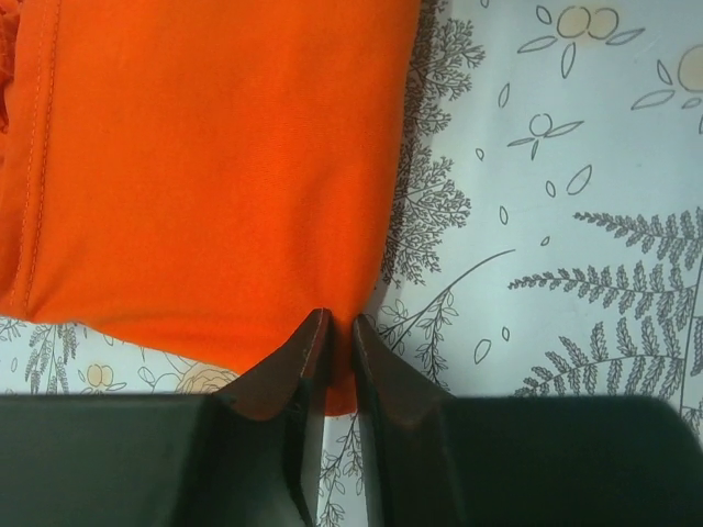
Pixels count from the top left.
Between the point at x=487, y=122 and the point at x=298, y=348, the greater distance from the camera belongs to the point at x=487, y=122.
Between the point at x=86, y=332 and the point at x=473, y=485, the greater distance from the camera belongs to the point at x=86, y=332.
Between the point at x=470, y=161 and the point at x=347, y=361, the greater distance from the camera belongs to the point at x=470, y=161.
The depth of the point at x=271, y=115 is 15.5 cm.
